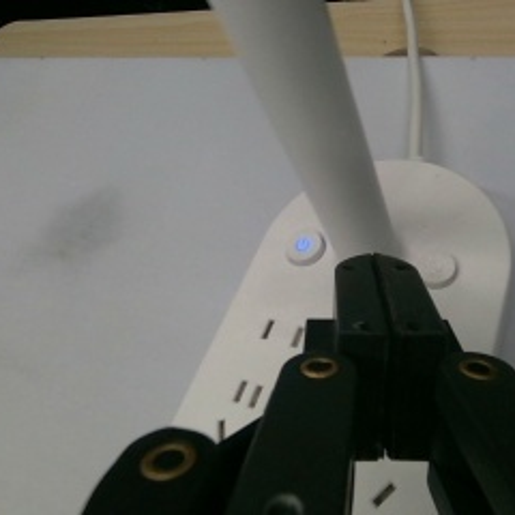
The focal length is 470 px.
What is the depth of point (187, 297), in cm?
22.8
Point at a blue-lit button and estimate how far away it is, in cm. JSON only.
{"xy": [305, 245], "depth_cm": 18.4}
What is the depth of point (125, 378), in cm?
21.4
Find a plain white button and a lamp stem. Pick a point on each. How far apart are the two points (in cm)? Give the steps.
Plain white button: pixel (438, 267), depth ≈ 16.3 cm
Lamp stem: pixel (307, 110), depth ≈ 10.5 cm
Offset in the image plane ≈ 5.7 cm
Depth offset = 16.3 - 10.5 = 5.8 cm
Straight-line distance = √(offset in the image plane² + depth offset²) = √(5.7² + 5.8²) = 8.1 cm
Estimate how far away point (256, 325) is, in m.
0.173
